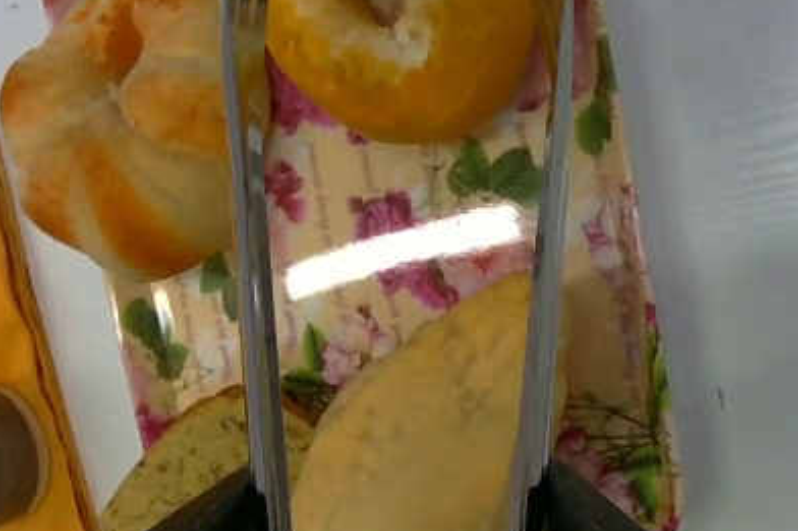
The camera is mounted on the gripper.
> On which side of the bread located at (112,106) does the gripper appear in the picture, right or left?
right
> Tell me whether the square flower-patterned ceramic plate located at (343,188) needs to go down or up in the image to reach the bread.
up
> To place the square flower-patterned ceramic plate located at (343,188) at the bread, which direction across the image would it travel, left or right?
left
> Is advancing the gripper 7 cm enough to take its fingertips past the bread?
no
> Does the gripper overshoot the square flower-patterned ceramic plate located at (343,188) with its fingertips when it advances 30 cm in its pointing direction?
yes
